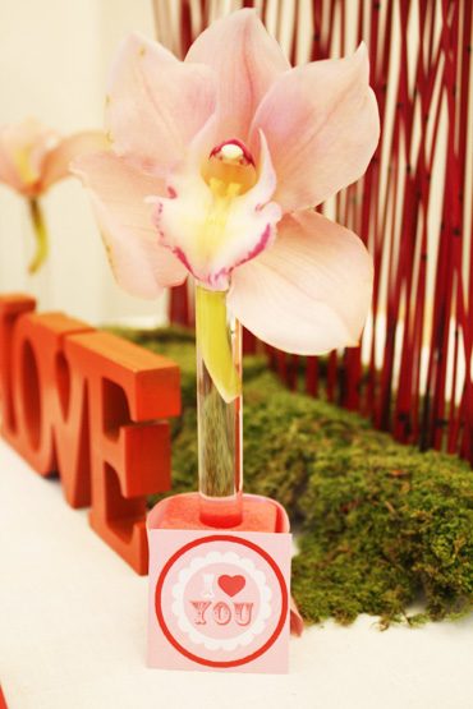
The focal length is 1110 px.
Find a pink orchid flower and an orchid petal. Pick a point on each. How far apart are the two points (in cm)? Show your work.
Pink orchid flower: at (239, 180), depth: about 39.1 cm
Orchid petal: at (318, 128), depth: about 38.0 cm
Offset in the image plane: about 3.1 cm
Depth offset = 39.1 - 38.0 = 1.1 cm
Straight-line distance = sqrt(offset in the image plane^2 + depth offset^2) = sqrt(3.1^2 + 1.1^2) = 3.3 cm
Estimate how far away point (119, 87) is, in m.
0.375
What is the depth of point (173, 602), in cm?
41.1
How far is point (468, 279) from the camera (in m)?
0.484
